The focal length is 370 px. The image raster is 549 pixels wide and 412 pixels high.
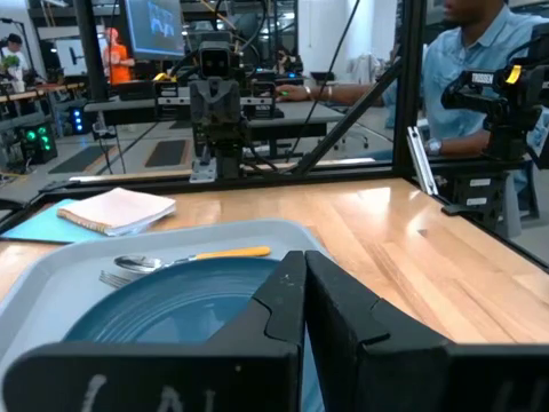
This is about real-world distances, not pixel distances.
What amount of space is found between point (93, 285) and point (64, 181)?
17.99 inches

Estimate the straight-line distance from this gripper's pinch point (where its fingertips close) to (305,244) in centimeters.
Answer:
37.8

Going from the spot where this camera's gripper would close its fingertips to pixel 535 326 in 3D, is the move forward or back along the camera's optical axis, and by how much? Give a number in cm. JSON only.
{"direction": "forward", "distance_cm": 23.6}

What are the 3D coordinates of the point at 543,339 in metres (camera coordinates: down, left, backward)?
(0.119, -0.241, -0.331)

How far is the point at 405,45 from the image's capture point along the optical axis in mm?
700

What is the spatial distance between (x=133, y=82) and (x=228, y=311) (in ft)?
3.081

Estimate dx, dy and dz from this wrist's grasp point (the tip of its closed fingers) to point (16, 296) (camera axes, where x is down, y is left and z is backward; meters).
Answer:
(0.076, 0.281, -0.273)

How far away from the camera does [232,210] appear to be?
650 millimetres

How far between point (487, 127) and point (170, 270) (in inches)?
29.90

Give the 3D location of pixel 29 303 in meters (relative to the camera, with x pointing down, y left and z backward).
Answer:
(0.107, 0.268, -0.395)

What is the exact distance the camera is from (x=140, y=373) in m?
0.035

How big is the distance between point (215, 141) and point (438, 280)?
1.591 ft

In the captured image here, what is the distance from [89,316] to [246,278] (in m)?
0.156

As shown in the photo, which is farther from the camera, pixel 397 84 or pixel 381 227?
pixel 397 84

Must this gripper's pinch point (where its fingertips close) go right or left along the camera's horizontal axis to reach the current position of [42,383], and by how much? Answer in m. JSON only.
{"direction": "left", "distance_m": 0.031}

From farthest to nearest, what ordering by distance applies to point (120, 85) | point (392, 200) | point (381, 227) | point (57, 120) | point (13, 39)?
point (57, 120) → point (13, 39) → point (120, 85) → point (392, 200) → point (381, 227)

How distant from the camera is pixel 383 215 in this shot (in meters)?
0.605

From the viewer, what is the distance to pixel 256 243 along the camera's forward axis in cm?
51.2

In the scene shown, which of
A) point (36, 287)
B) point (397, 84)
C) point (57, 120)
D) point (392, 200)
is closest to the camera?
point (36, 287)

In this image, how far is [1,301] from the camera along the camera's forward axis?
0.374 metres

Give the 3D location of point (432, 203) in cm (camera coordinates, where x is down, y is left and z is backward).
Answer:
(-0.5, -27.5, -64.6)

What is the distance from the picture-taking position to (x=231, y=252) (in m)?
0.483

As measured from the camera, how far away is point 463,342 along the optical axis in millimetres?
331

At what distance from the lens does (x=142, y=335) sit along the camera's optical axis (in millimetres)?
340

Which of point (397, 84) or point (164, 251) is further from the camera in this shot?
point (397, 84)

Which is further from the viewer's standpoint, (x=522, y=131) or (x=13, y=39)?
(x=13, y=39)
